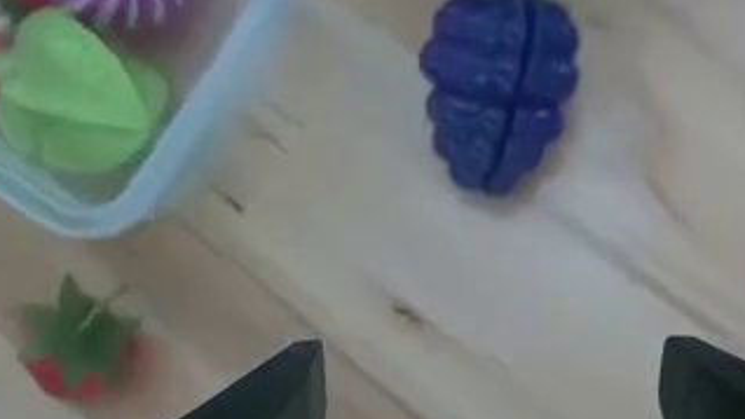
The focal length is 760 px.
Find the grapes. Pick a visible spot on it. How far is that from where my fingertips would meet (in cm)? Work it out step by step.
Where the fingertips would meet: at (496, 364), depth ~ 10.9 cm
Grapes: at (500, 83), depth ~ 21.8 cm
Forward = object depth - fingertip depth = 21.8 - 10.9 = 10.9 cm
Right of the fingertips ~ 1.2 cm
Down from the fingertips ~ -6.2 cm
Distance = sqrt(forward**2 + right**2 + down**2) = sqrt(10.9**2 + 1.2**2 + (-6.2)**2) = 12.6 cm
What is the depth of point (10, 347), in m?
0.281
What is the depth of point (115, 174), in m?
0.280
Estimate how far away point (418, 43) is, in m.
0.270
